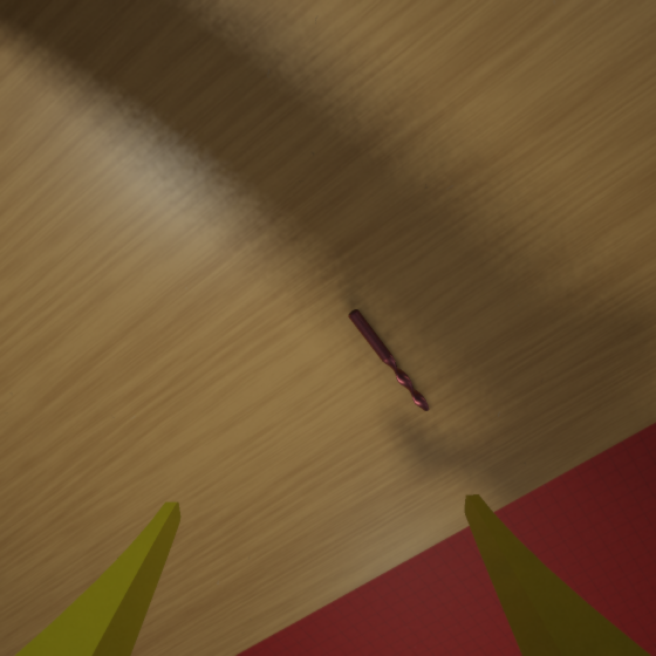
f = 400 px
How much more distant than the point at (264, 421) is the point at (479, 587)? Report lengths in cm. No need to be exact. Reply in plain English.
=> The difference in camera distance, the point at (479, 587) minus the point at (264, 421), is 99 cm.
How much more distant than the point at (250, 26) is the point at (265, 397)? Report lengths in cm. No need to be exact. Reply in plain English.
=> The difference in camera distance, the point at (265, 397) minus the point at (250, 26), is 8 cm.
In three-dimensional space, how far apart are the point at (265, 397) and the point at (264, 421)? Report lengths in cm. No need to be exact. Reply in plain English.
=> The point at (264, 421) lies at a distance from the point at (265, 397) of about 2 cm.
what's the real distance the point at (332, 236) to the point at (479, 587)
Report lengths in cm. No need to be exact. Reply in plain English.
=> The 3D distance between the point at (332, 236) and the point at (479, 587) comes to 148 cm.
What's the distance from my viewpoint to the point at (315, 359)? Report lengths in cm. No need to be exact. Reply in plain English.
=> The z-distance from the camera to the point at (315, 359) is 34 cm.
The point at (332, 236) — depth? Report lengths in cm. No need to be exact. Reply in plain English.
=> Measured from the camera, the point at (332, 236) is 31 cm away.
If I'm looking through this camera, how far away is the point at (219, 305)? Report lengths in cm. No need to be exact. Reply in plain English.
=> The camera is separated from the point at (219, 305) by 33 cm.
